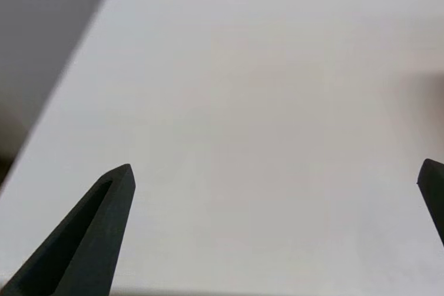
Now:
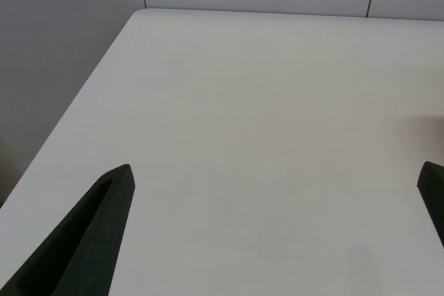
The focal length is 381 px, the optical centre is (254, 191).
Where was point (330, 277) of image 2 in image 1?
[324, 234]
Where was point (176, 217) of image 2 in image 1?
[179, 178]
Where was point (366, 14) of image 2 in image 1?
out of view
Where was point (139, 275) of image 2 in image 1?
[148, 233]
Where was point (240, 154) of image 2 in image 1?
[239, 114]
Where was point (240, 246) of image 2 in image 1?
[240, 205]
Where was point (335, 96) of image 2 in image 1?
[334, 51]
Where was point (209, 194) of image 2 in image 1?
[210, 155]
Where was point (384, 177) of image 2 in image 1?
[379, 136]
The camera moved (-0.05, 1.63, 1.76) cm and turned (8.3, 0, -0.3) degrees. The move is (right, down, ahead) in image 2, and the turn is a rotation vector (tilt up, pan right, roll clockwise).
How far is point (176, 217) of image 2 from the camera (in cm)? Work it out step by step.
Match in image 1: (179, 178)
Lens distortion: small
Without the rotation = (179, 178) rotated by (-8.3, 0, 0.3) degrees = (179, 233)
Disparity in y = 233 - 217 = 16 px
Pixels from centre = 233 - 191 = 42 px
Depth = (focal length * move down - pixels from centre * move ahead) / disparity = (381 * 1.63 - 42 * 1.76) / 16 = (621.03 - 73.92) / 16 = 547.11 / 16 = 34.2 cm
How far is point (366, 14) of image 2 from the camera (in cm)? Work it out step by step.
Match in image 1: out of view, so can't triangulate
Depth: about 68.7 cm
